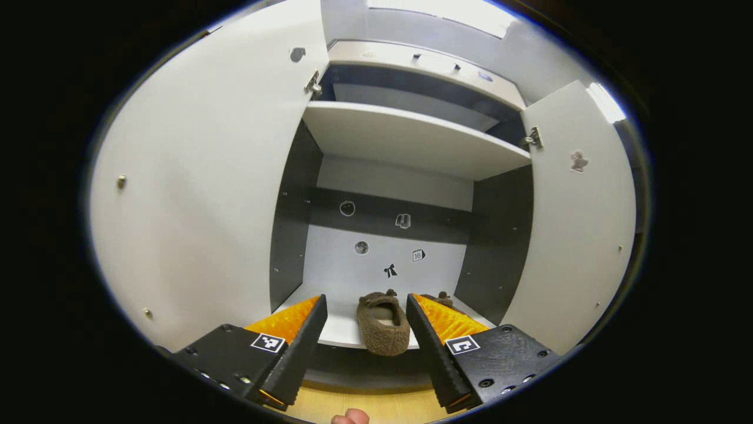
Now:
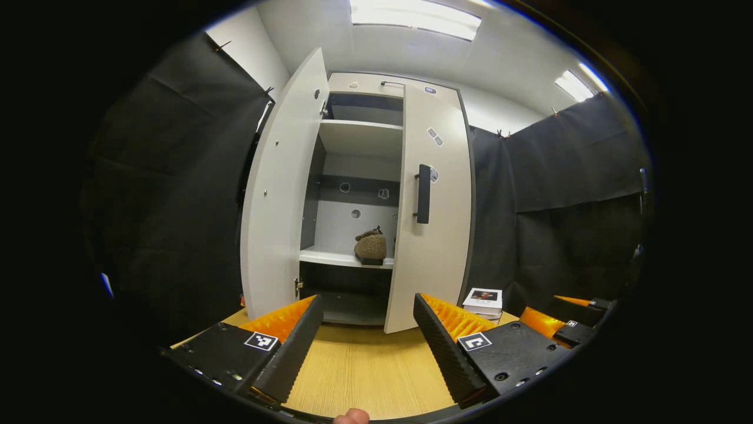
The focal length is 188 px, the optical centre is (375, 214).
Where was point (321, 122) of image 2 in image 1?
[311, 103]
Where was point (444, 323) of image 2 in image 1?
on the gripper
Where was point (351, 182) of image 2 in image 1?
[356, 201]
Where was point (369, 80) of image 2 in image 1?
[394, 50]
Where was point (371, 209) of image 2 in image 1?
[384, 242]
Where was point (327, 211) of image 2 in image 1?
[321, 241]
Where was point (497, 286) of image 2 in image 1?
hidden
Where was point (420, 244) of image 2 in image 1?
hidden
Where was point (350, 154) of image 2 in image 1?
[358, 158]
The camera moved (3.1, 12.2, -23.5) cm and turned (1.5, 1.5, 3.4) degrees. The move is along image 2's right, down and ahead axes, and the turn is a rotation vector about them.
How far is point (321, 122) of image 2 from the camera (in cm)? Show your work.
Match in image 1: (311, 103)
Lens distortion: too large to triangulate
Depth ≈ 49.4 cm
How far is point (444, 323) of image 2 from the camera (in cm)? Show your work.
Match in image 1: it moves with the camera, so can't triangulate
Depth ≈ 9.3 cm
